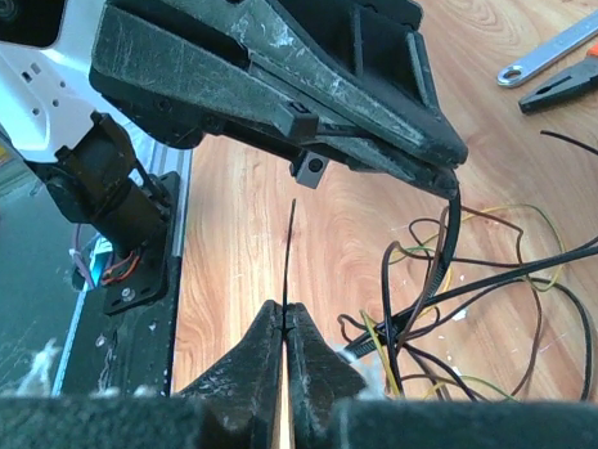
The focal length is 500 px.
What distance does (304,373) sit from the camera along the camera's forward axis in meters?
0.089

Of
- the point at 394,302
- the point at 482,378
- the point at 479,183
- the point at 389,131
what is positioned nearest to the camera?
the point at 389,131

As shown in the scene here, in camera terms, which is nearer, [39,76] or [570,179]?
[570,179]

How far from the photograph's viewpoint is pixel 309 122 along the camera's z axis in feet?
0.443

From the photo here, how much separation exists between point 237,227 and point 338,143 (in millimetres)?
367

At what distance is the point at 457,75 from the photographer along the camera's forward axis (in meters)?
0.505

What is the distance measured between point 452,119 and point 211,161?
284mm

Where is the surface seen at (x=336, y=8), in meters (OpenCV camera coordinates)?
(0.012, -0.070, 0.166)

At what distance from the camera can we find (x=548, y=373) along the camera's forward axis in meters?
0.278

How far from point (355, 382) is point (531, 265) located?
0.278 meters

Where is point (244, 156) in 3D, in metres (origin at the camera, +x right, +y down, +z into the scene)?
(-0.062, -0.078, 0.577)

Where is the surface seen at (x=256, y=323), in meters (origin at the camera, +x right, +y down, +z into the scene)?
(-0.011, 0.025, 0.123)

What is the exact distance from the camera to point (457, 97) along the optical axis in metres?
0.481

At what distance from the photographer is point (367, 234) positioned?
412 millimetres

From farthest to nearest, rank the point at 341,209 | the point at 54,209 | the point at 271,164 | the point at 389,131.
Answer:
the point at 54,209 → the point at 271,164 → the point at 341,209 → the point at 389,131

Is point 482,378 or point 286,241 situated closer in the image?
point 482,378

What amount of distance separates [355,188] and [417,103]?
318 millimetres

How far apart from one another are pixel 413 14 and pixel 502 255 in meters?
0.216

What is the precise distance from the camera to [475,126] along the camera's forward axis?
1.454 ft

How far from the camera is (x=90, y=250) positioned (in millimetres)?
585

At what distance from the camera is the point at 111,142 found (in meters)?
0.458

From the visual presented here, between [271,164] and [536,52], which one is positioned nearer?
[536,52]

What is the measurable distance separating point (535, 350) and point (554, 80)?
0.240 metres
